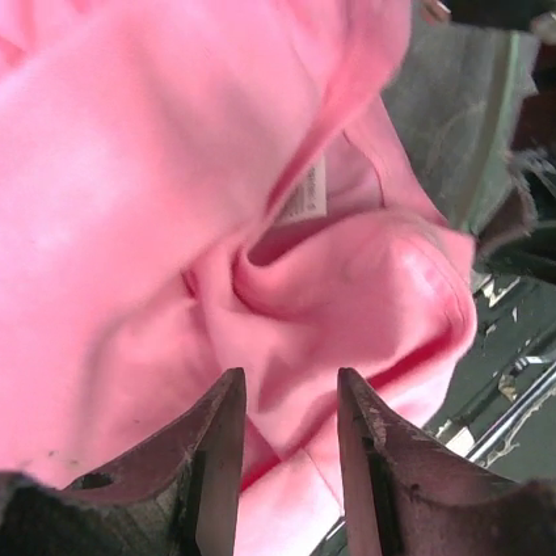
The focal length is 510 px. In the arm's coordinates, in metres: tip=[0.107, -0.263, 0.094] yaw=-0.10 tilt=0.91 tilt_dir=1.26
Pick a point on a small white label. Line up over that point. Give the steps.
Small white label: pixel (308, 202)
Spot straight below the gripper: (260, 365)
Gap right in the picture ≈ 0.022 m
Gap up in the picture ≈ 0.063 m
Picture right, in the arm's axes = (cos(yaw), sin(yaw)) = (cos(-0.10), sin(-0.10)) = (0.995, -0.100)
Picture up, in the arm's axes = (-sin(yaw), cos(yaw)) = (0.100, 0.995)
Move = gap right · picture right + gap up · picture up = 0.022 · (0.995, -0.100) + 0.063 · (0.100, 0.995) = (0.028, 0.060) m
Goal = tip + move = (0.107, -0.263) + (0.028, 0.060) = (0.135, -0.203) m
Length of the move = √(0.028² + 0.060²) = 0.066 m
Already lined up (within 0.02 m)? 0.066 ≥ 0.02, so no
